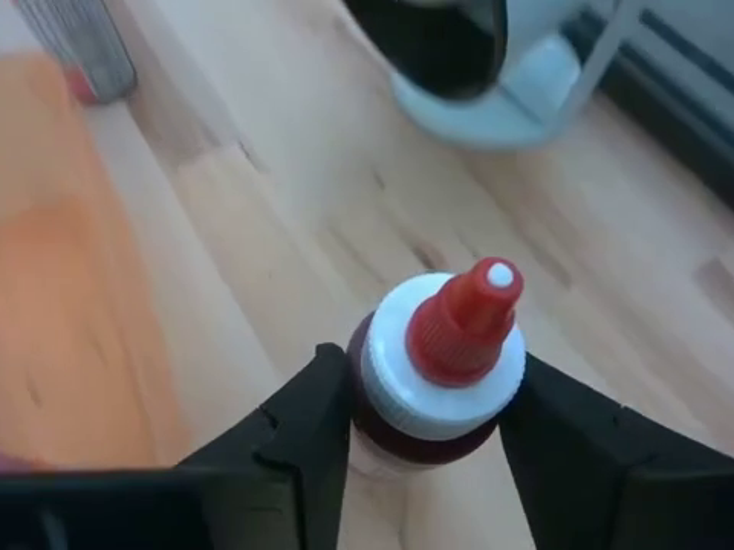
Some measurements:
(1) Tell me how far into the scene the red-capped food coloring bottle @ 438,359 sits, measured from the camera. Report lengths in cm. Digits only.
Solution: 7.9
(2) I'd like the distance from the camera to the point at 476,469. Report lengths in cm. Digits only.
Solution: 18.4
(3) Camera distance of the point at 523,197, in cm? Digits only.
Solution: 24.1
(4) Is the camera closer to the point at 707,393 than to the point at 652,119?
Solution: yes
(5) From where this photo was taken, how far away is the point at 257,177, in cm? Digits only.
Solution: 24.1
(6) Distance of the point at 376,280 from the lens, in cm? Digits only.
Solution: 21.8
